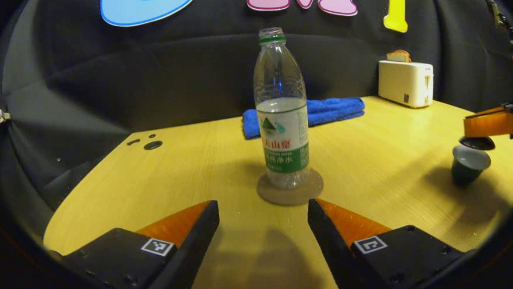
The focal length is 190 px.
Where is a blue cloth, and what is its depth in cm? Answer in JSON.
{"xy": [330, 110], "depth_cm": 47.4}
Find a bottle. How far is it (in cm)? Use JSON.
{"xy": [278, 78], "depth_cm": 19.4}
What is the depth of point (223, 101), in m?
0.531
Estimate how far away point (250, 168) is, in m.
0.304
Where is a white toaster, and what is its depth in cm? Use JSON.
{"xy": [405, 77], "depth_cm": 47.2}
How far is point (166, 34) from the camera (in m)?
0.386
